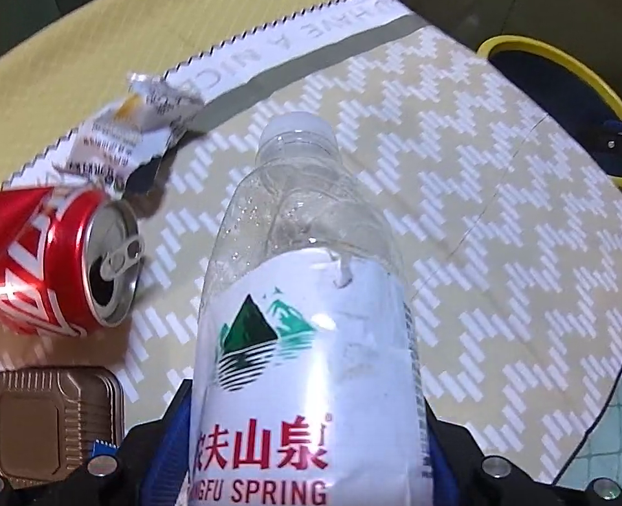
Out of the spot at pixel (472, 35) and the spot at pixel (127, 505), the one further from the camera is the spot at pixel (472, 35).
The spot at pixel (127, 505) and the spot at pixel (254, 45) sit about 293 millimetres from each other.
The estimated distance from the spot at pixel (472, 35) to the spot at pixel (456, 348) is 844 millimetres.
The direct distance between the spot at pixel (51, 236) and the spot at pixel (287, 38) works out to 232 millimetres.
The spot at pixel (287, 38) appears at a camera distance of 276 millimetres.
